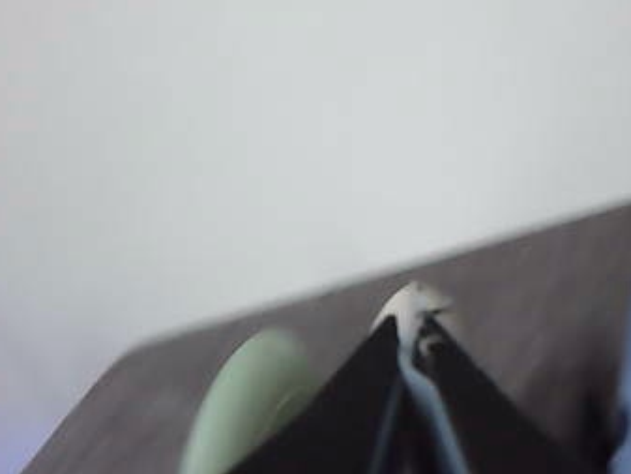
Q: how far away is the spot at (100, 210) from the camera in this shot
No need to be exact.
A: It's roughly 113 cm from the lens.
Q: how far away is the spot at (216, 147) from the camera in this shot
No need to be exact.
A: It's roughly 101 cm from the lens.
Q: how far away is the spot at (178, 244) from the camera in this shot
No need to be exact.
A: It's roughly 111 cm from the lens.
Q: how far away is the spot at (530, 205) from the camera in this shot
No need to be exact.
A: It's roughly 90 cm from the lens.
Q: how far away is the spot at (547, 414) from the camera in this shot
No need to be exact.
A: It's roughly 65 cm from the lens.
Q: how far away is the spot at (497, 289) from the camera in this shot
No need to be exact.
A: It's roughly 84 cm from the lens.
